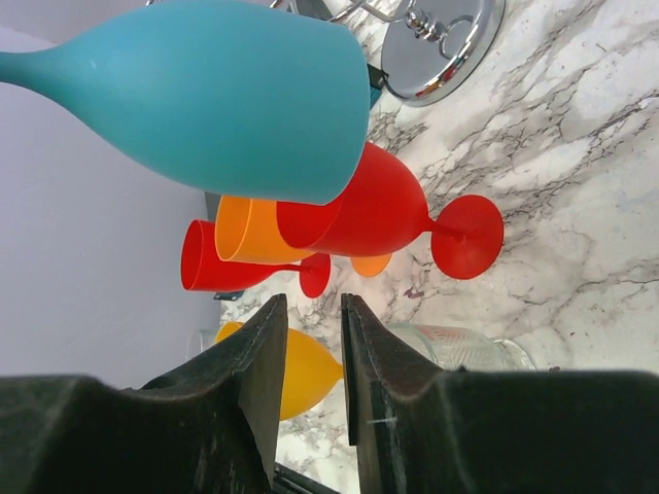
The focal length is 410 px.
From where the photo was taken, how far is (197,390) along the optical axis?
63mm

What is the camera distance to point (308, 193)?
0.174m

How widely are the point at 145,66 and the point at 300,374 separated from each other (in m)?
0.247

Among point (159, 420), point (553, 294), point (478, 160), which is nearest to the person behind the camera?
point (159, 420)

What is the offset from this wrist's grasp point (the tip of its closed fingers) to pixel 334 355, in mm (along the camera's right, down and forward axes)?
(8, 107, 336)

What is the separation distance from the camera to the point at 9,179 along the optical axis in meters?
0.694

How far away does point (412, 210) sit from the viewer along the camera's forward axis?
0.877 feet

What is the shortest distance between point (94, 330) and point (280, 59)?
0.743 m

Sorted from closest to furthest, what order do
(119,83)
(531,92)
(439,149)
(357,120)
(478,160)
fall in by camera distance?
(119,83) → (357,120) → (531,92) → (478,160) → (439,149)

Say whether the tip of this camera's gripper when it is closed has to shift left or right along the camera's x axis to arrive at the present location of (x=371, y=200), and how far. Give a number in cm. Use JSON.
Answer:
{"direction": "right", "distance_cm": 2.9}

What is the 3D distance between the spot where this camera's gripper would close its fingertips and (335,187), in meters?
0.053

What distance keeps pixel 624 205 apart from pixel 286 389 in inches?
10.50

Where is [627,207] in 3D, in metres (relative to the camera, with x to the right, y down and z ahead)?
(0.190, -0.027, 0.256)

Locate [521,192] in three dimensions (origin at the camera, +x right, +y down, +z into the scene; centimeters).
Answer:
(15.0, -4.5, 31.9)

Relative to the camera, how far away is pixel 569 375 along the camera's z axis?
0.108 ft

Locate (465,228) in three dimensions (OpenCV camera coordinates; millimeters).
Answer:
(117, -18, 353)

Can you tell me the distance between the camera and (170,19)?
0.137 metres

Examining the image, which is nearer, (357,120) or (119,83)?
(119,83)

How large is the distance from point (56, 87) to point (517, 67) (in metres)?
0.337

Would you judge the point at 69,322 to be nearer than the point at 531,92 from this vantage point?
No

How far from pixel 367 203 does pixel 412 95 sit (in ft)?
0.769

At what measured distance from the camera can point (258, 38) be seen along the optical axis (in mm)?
144

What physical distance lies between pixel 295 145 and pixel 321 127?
0.013m

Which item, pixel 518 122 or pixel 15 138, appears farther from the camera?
pixel 15 138

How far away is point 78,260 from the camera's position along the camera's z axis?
0.731 meters

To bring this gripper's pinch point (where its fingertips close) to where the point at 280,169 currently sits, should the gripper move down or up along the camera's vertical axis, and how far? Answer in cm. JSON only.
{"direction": "up", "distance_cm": 5.1}

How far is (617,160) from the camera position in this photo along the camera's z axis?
26.5cm
